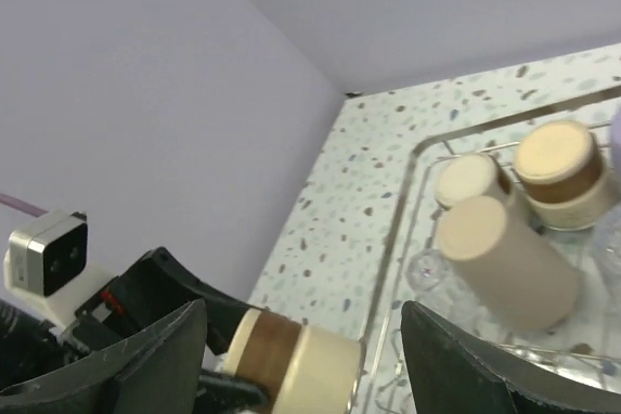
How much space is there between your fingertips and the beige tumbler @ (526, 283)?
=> around 27.0 cm
